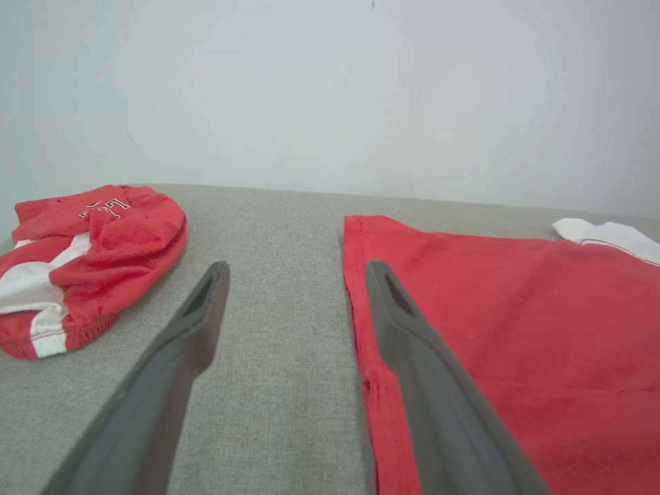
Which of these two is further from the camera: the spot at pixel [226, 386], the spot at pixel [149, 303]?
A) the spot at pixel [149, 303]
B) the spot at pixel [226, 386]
A) the spot at pixel [149, 303]
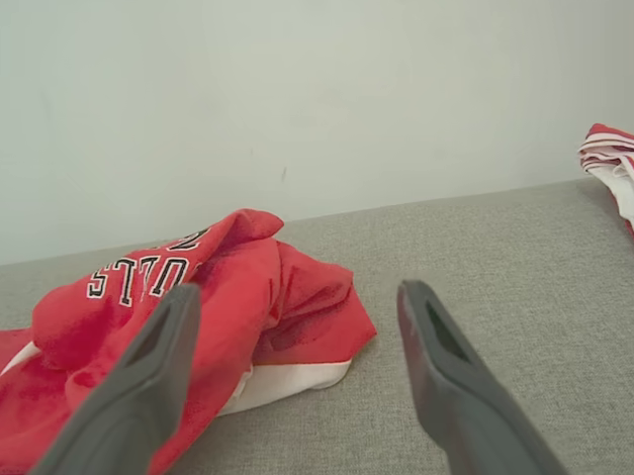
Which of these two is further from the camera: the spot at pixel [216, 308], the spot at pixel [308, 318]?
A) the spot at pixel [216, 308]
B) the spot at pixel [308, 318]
B) the spot at pixel [308, 318]
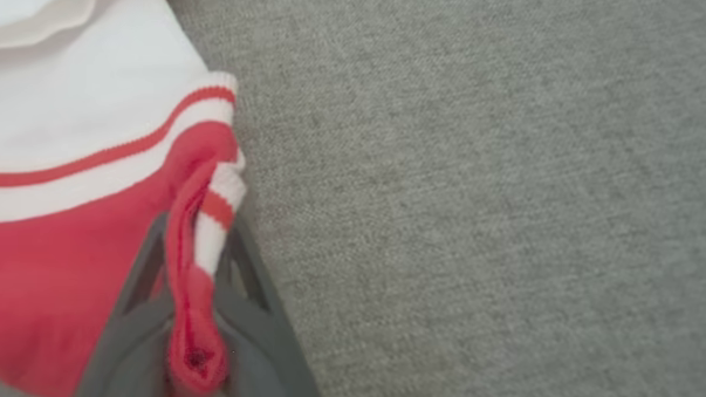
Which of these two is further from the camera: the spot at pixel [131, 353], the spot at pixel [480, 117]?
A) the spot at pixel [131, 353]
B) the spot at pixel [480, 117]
B) the spot at pixel [480, 117]
